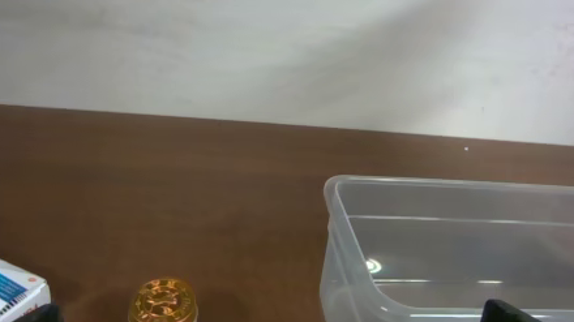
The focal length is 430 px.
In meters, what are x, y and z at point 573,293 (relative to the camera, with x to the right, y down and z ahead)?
(0.256, 0.119, 0.377)

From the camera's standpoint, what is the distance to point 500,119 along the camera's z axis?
68.0 centimetres

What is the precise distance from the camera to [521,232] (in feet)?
1.153

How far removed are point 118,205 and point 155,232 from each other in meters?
0.059

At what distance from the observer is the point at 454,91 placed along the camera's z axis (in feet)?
2.130

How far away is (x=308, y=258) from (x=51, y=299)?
0.206 metres

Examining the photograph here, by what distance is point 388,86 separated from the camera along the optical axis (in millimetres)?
634

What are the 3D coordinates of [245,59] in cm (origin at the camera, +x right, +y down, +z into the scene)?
(-5.7, -14.0, 59.1)

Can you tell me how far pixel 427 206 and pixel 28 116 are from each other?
514mm

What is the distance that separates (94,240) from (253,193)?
0.168 m

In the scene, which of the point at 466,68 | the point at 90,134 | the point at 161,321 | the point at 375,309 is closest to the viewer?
the point at 375,309

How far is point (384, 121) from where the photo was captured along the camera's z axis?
65.8 centimetres

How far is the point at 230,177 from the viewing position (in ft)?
1.582

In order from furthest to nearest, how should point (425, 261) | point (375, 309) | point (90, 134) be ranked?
point (90, 134) > point (425, 261) > point (375, 309)

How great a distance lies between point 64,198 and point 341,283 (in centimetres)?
29.2

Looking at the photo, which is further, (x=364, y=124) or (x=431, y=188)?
(x=364, y=124)

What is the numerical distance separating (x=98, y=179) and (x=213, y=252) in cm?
16.8

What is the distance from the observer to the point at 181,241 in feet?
1.226

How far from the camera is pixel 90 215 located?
1.275 feet

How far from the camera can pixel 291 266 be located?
0.363m

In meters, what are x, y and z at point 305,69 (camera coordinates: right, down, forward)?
(0.026, -0.129, 0.607)

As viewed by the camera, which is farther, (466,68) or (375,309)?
(466,68)

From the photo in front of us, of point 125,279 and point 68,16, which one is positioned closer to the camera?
point 125,279
